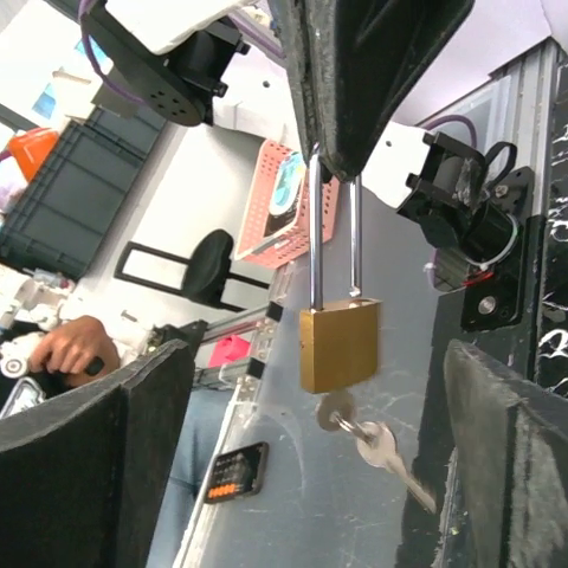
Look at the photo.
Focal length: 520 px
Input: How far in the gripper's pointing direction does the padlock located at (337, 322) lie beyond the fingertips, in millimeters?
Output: About 12 millimeters, forward only.
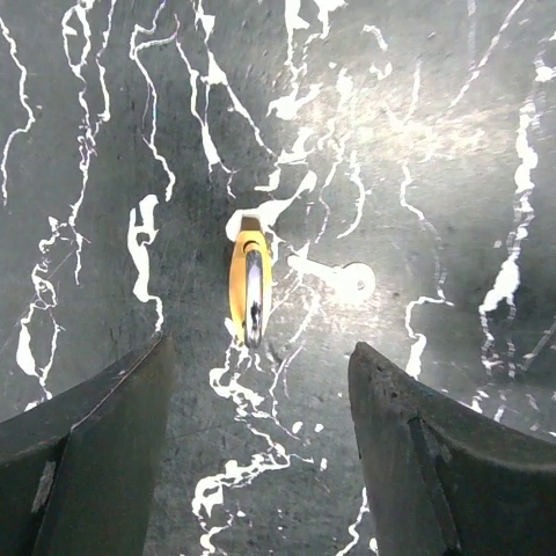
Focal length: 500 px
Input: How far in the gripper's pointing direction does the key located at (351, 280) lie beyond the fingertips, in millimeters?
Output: About 76 millimeters, forward only.
